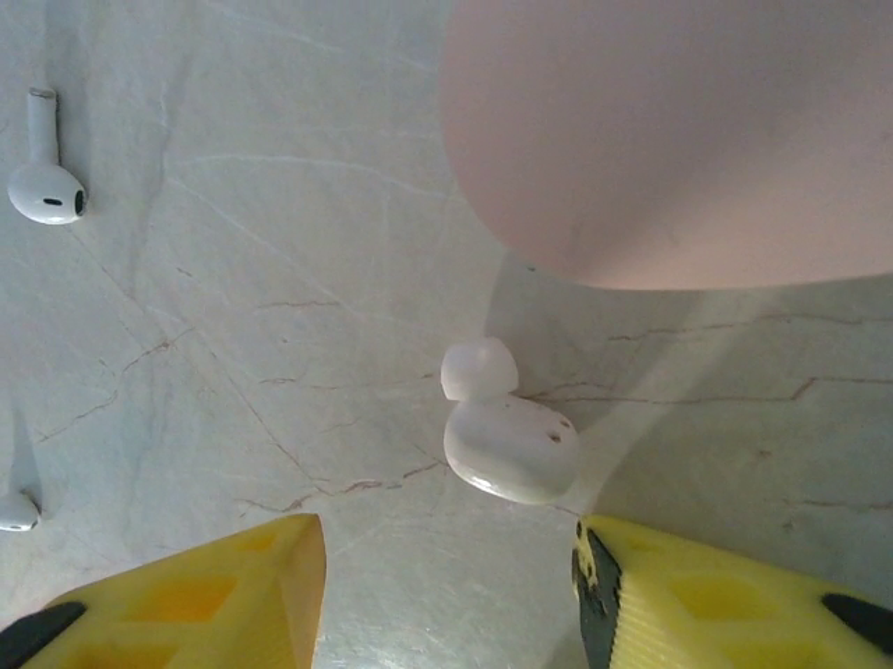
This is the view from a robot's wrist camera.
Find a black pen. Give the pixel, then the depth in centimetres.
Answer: I can't answer that: there isn't a black pen in the photo.
